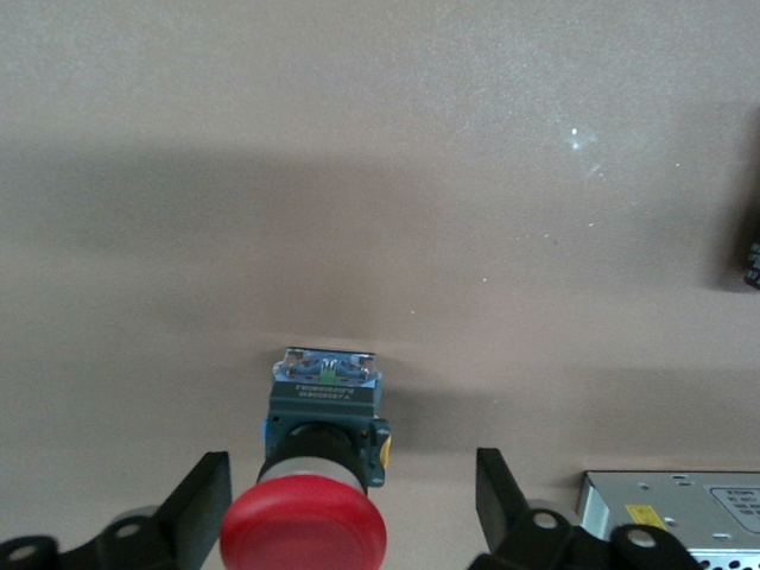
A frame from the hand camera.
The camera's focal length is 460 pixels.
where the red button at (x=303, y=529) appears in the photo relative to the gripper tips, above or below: Below.
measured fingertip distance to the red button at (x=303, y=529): 2.5 inches.
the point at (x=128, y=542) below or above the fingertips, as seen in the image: Below.
